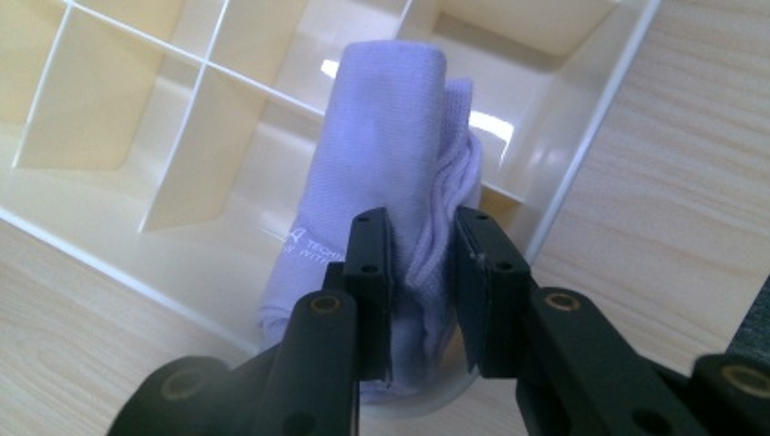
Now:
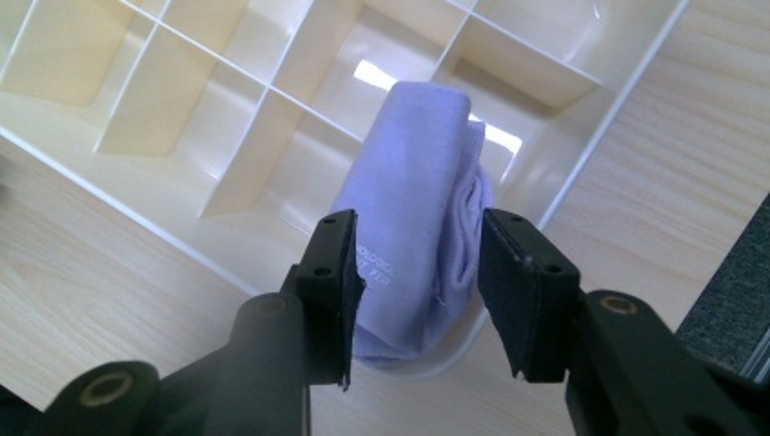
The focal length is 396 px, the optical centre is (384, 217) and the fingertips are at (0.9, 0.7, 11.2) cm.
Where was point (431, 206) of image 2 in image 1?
[406, 203]
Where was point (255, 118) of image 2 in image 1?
[194, 103]
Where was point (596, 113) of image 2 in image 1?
[612, 50]
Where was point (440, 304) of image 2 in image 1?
[427, 328]
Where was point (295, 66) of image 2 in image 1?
[241, 39]
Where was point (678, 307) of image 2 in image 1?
[732, 308]
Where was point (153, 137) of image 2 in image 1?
[94, 146]
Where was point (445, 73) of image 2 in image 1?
[425, 32]
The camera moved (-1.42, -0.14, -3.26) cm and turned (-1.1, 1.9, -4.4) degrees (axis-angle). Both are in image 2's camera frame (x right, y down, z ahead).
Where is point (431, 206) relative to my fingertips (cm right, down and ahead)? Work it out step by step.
Match in image 1: (406, 203)
Lens distortion: small
With the camera's turn undone = (406, 203) rotated by (1.1, -1.9, 4.4) degrees = (394, 197)
Shift in x = 394 − 431 = -37 px
Pixels from centre = 394 − 384 = 10 px
Depth = (focal length × move right − pixels from centre × move ahead) / shift = (396 × (-1.42) − 10 × (-3.26)) / (-37) = (-562.32 − (-32.6)) / (-37) = -529.72 / (-37) = 14.3 cm
Right of the camera = (x − centre x) × depth / focal length = (431 − 384) × 14.3 / 396 = 1.7 cm
Down from the camera = (y − centre y) × depth / focal length = (206 − 217) × 14.3 / 396 = -0.4 cm
From the fingertips = (right, down, depth) − fingertips = (1.7, -0.4, 14.3) − (0.9, 0.7, 11.2) = (0.8, -1.1, 3.1) cm
Between the fingers? no
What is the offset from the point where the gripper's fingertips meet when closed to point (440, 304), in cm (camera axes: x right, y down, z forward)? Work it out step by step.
Match in image 1: (427, 328)
Lens distortion: small
With the camera's turn undone = (427, 328) rotated by (1.1, -1.9, 4.4) degrees = (405, 322)
Shift in x = 405 − 440 = -35 px
Pixels from centre = 405 − 384 = 21 px
Depth = (focal length × move right − pixels from centre × move ahead) / shift = (396 × (-1.42) − 21 × (-3.26)) / (-35) = (-562.32 − (-68.46)) / (-35) = -493.86 / (-35) = 14.1 cm
Right of the camera = (x − centre x) × depth / focal length = (440 − 384) × 14.1 / 396 = 2.0 cm
Down from the camera = (y − centre y) × depth / focal length = (304 − 217) × 14.1 / 396 = 3.1 cm
From the fingertips = (right, down, depth) − fingertips = (2.0, 3.1, 14.1) − (0.9, 0.7, 11.2) = (1.1, 2.4, 2.9) cm
Between the fingers? no
